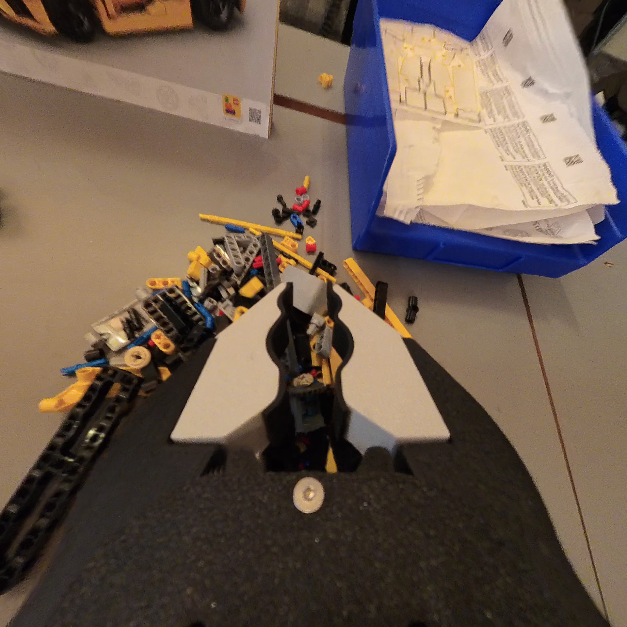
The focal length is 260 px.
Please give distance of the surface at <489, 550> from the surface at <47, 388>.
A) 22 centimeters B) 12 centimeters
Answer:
A
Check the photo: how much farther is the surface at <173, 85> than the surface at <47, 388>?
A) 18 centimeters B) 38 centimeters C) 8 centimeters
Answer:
C
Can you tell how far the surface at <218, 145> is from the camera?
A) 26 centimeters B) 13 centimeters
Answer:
A
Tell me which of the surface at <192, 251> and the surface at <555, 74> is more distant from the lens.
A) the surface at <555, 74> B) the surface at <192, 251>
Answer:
A
